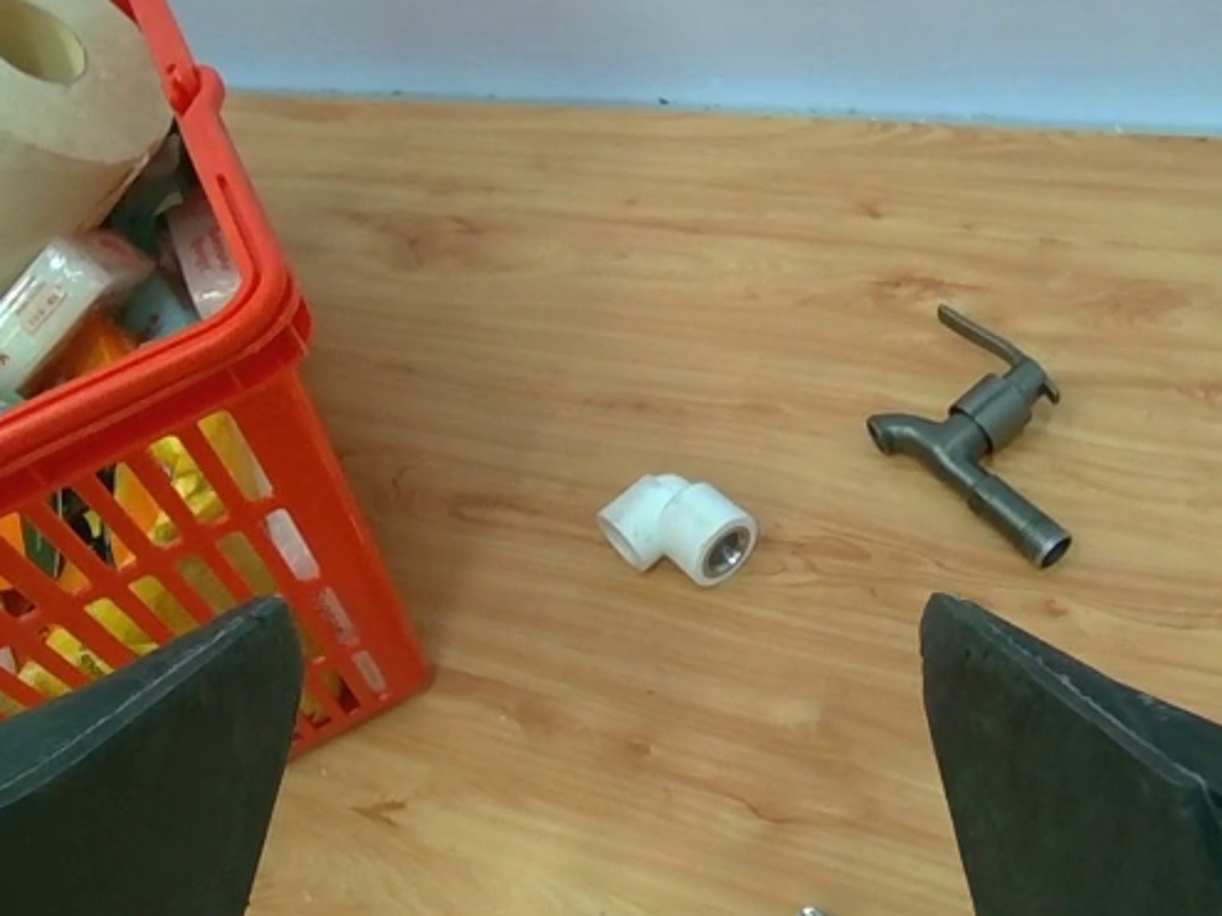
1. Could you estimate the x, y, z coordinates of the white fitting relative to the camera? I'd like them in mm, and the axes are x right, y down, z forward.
(26, 11, 469)
